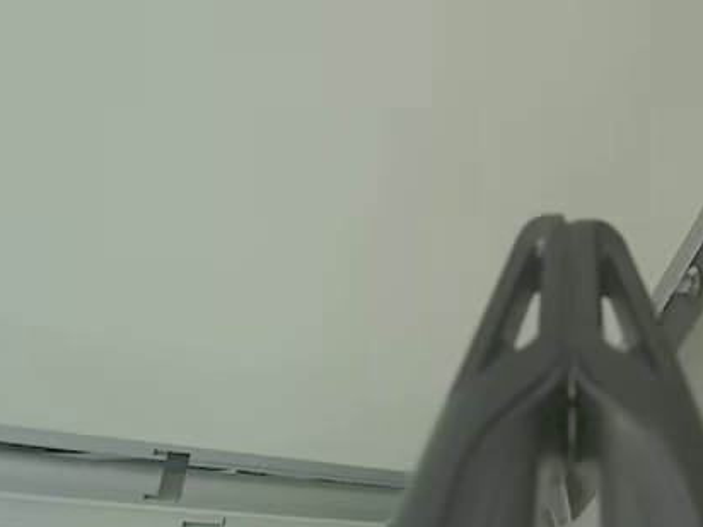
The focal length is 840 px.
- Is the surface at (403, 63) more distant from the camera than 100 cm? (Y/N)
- N.
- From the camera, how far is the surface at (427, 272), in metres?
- 0.780 m.
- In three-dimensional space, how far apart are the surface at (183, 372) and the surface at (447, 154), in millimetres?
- 339 mm.
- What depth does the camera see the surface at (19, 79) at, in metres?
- 0.660 m.
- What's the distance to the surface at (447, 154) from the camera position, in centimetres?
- 70.0 cm.
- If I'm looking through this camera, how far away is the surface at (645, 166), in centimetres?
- 70.2 cm.
